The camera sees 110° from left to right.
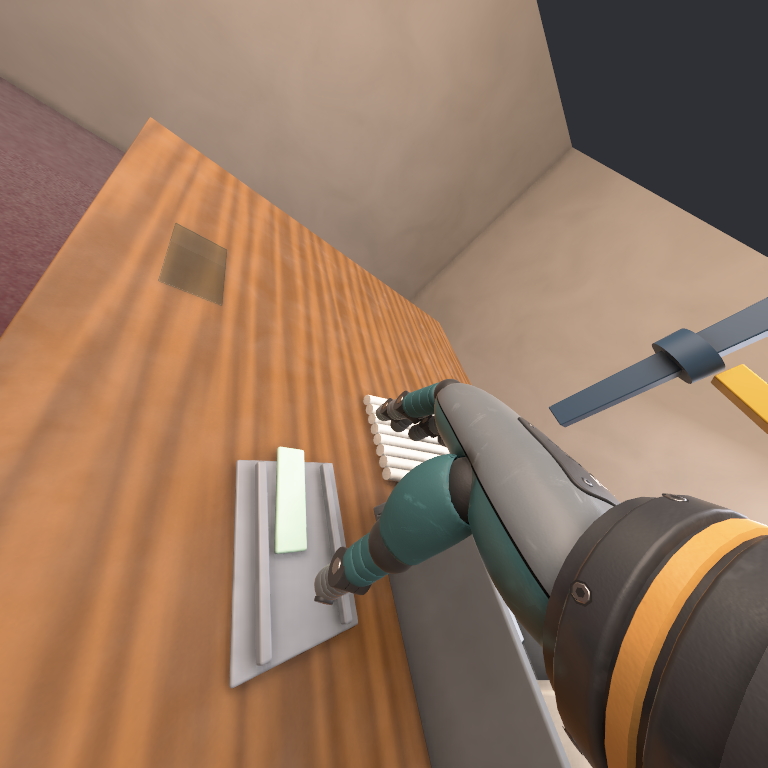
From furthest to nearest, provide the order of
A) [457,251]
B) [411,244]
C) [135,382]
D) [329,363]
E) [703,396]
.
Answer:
[457,251], [411,244], [703,396], [329,363], [135,382]

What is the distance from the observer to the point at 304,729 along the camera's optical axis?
17.3 cm

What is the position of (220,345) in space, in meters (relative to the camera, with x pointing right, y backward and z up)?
(-0.174, -0.288, 0.041)

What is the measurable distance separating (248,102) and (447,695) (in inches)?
87.85

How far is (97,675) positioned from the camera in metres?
0.13

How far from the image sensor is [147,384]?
0.718ft

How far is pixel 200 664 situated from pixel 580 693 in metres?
0.21

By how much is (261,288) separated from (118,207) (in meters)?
0.16

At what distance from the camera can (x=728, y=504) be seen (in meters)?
1.16

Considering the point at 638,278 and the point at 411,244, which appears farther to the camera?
the point at 411,244

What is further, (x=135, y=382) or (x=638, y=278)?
(x=638, y=278)

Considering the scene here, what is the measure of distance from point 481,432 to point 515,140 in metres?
2.62

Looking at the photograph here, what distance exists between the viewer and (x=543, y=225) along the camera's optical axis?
6.619ft

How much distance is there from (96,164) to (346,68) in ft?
4.32

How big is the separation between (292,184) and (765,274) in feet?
8.29

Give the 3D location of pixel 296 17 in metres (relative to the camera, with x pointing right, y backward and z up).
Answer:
(-0.402, -1.240, 1.684)

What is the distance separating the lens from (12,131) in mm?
1072

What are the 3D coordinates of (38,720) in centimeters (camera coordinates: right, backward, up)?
(-15.1, -11.8, -14.7)

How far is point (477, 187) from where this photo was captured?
6.776ft

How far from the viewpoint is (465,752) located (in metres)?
0.20

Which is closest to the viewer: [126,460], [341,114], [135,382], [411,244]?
[126,460]

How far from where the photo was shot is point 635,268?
1.57 meters
